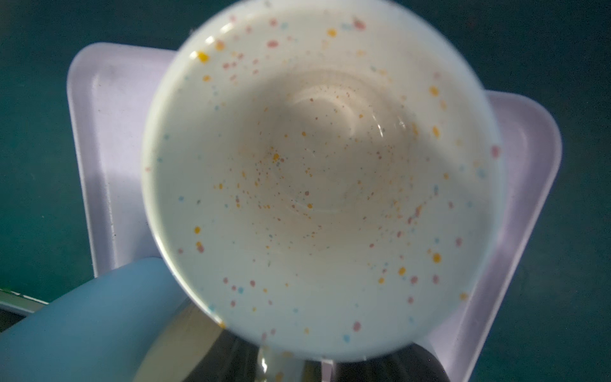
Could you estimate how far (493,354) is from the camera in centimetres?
16.5

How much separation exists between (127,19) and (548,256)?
0.320 metres

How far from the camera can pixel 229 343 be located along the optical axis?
0.220 ft

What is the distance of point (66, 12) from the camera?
0.495 ft

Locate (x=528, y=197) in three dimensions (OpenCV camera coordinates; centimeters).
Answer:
(13.3, 1.2, 12.8)

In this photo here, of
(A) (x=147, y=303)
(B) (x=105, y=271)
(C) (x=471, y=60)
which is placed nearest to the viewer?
(C) (x=471, y=60)

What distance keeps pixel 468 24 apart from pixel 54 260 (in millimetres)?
379

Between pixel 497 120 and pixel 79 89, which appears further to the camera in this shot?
pixel 79 89

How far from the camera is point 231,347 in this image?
2.60 inches

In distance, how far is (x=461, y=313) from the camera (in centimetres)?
15.7

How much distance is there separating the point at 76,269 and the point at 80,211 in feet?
0.198

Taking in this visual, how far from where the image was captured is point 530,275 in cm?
14.7

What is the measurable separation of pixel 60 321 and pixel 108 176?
96mm

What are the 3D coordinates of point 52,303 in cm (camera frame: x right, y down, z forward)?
(-15.5, 7.3, 13.1)

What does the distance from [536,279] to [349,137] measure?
0.527 ft

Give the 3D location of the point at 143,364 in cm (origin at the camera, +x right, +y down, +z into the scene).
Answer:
(-8.5, 9.1, 11.1)

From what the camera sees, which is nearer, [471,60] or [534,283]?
[471,60]

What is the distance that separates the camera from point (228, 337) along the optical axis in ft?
0.225

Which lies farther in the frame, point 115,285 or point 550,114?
point 115,285

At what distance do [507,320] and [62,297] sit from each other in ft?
0.994

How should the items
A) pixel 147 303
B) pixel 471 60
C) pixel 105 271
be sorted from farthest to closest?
pixel 105 271 → pixel 147 303 → pixel 471 60

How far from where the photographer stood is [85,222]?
0.192 metres

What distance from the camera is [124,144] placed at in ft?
0.542
